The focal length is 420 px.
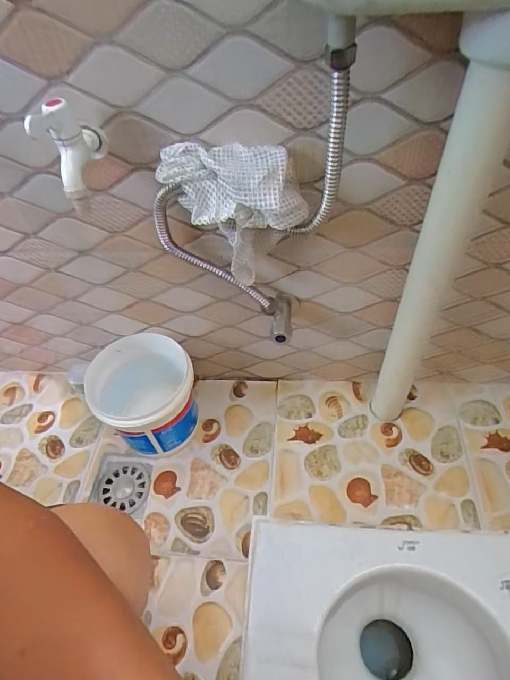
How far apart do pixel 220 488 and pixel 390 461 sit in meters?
0.268

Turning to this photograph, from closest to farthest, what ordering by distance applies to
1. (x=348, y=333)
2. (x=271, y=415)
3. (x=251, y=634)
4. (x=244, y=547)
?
(x=251, y=634), (x=244, y=547), (x=348, y=333), (x=271, y=415)

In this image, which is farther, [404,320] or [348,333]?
[348,333]

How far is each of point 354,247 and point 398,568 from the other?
434 millimetres

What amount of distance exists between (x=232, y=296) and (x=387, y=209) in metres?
0.243

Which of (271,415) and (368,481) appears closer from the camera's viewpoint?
(368,481)

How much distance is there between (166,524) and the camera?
2.058 feet

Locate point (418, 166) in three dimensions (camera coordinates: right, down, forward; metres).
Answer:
(0.174, -0.184, 0.449)

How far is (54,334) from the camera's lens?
2.421 ft

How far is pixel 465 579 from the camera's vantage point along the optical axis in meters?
0.553

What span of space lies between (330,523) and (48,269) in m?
0.548

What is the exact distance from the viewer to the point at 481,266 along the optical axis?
1.787 ft

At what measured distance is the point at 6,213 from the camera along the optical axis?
1.786 ft

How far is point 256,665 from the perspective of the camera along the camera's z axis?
1.694 feet

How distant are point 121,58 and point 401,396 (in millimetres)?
583

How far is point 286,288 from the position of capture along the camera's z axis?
1.960 ft

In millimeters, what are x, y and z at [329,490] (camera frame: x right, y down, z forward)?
(112, 227, 637)

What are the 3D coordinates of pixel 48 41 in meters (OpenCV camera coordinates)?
(-0.195, -0.282, 0.400)

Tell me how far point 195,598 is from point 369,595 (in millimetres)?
287

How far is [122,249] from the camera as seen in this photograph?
1.861 ft

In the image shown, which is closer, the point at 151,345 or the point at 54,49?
the point at 54,49

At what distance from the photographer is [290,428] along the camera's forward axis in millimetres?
708

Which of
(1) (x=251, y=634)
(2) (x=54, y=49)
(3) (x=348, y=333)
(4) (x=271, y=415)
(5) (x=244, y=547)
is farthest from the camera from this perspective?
(4) (x=271, y=415)
